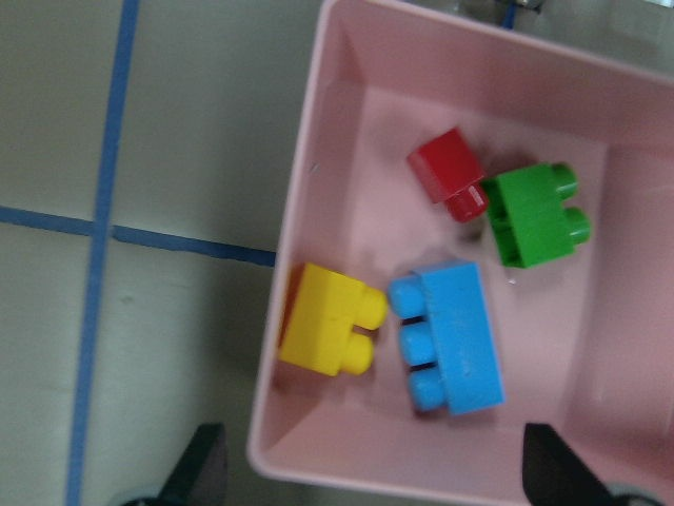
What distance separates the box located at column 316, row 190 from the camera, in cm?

33.2 cm

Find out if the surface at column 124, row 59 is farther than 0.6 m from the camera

No

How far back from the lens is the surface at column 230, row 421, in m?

0.337 m

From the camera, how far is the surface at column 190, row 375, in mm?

333 mm

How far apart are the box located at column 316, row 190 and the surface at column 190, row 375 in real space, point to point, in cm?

15.3 cm

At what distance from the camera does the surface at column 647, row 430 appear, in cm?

36.9 cm

